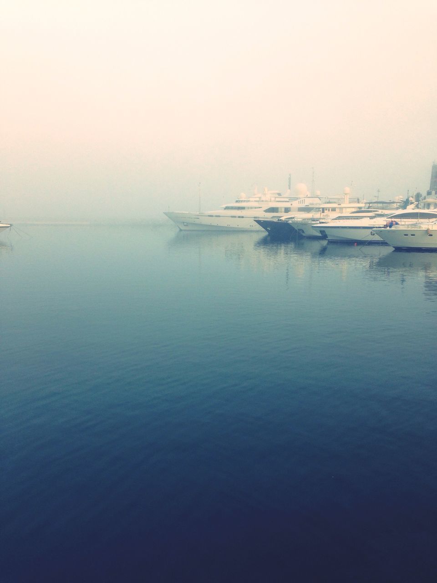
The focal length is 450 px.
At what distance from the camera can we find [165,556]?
29.8 feet

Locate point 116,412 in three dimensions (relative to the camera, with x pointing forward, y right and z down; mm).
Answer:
(14977, -3406, 4043)

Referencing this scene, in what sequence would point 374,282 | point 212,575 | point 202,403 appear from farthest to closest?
point 374,282 > point 202,403 > point 212,575

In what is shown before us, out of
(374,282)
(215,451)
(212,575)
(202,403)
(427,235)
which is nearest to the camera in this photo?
(212,575)

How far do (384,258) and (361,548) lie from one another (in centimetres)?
5755

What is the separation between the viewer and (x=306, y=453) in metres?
12.6

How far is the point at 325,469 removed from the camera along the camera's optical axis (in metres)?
11.9

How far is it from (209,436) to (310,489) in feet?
11.7

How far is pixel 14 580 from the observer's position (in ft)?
27.9

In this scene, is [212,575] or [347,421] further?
[347,421]

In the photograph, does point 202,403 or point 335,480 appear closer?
point 335,480

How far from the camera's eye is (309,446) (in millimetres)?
12992

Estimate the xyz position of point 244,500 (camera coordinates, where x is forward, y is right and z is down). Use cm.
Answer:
(1065, 61, 496)

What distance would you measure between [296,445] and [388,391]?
5.67m

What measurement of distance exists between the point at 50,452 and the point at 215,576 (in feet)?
20.4

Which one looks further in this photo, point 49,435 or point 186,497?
point 49,435

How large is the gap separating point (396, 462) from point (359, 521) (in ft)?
9.14

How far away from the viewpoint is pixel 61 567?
8.77 meters

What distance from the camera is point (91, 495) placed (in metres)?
10.8

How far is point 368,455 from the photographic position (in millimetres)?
12562

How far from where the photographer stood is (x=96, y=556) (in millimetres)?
9031

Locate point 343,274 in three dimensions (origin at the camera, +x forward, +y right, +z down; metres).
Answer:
(47.81, 13.34, -1.82)

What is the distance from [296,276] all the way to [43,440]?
36089 mm
